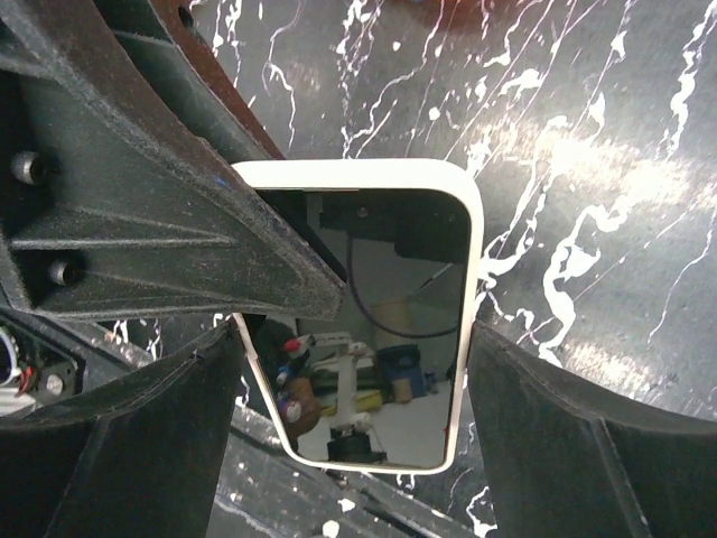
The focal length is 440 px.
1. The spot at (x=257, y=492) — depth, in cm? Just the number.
37.2
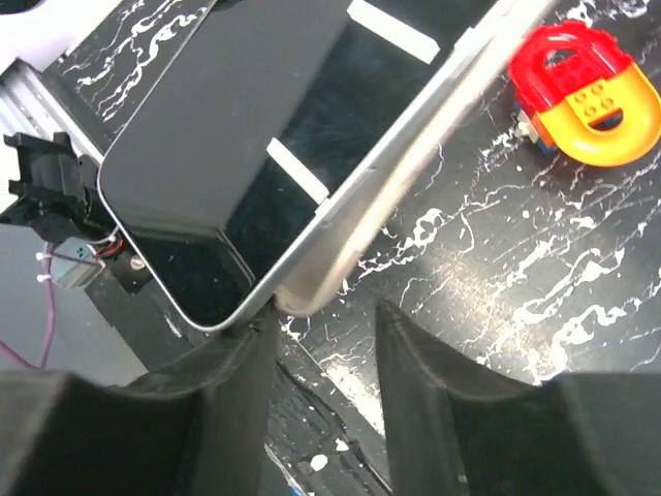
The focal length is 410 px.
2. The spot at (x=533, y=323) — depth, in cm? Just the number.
38.2
